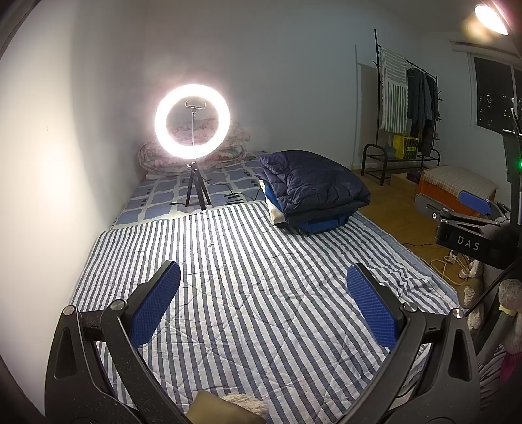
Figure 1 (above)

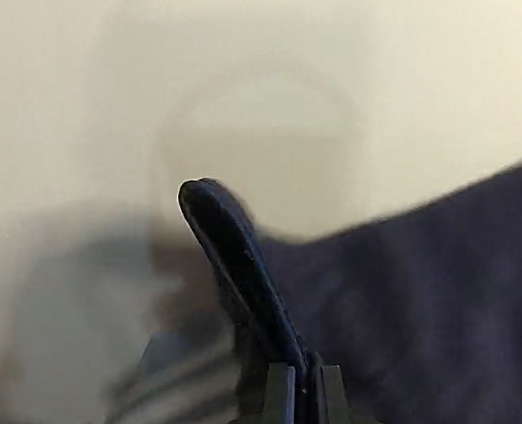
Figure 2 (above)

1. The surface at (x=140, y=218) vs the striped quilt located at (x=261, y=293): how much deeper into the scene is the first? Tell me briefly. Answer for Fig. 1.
Approximately 36.3 cm.
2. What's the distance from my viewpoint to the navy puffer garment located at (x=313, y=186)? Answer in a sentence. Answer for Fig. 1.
Its depth is about 54.8 cm.
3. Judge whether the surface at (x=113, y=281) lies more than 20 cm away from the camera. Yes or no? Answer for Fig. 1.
Yes
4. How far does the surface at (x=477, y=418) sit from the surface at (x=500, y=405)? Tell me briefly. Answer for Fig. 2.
1.0 cm or so.
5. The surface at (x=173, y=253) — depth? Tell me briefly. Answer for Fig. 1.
53.2 cm, roughly.
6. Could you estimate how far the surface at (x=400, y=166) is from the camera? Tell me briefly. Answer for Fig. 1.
Somewhere near 211.7 cm.
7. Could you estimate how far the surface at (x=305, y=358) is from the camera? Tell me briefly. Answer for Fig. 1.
Maybe 25.8 cm.
